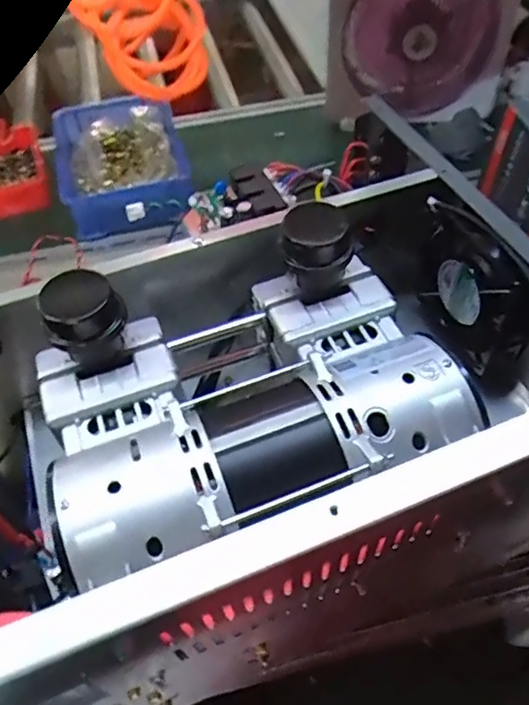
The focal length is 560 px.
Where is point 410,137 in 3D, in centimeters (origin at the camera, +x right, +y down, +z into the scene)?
(15.0, -22.0, 57.3)

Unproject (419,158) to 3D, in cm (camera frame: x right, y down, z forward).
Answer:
(15.4, -19.3, 55.6)

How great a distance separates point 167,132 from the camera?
1044mm

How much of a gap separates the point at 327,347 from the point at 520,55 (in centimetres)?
108.9

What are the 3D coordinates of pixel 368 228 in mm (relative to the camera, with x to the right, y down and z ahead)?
(111, -132, 592)

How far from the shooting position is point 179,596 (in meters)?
0.30

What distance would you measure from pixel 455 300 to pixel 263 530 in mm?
314

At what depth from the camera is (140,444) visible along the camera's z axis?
1.259 feet

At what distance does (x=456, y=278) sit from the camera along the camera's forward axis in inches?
20.18

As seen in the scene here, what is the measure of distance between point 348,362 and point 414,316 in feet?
0.72

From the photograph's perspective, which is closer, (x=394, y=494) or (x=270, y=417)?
(x=394, y=494)

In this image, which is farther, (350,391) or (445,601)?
(445,601)

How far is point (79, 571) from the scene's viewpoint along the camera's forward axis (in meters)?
0.34

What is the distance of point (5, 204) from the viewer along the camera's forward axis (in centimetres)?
99.5

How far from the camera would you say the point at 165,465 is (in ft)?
1.19

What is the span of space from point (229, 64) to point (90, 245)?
163.0cm

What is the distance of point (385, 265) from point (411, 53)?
83.2cm

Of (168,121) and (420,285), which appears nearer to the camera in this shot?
(420,285)

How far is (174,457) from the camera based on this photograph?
367mm

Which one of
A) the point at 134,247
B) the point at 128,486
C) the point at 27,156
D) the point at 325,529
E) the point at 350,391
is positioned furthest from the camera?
the point at 27,156

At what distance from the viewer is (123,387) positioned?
1.378 ft

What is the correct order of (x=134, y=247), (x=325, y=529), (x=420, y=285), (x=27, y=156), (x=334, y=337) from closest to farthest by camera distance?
(x=325, y=529)
(x=334, y=337)
(x=420, y=285)
(x=134, y=247)
(x=27, y=156)

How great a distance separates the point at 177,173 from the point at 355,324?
24.82 inches
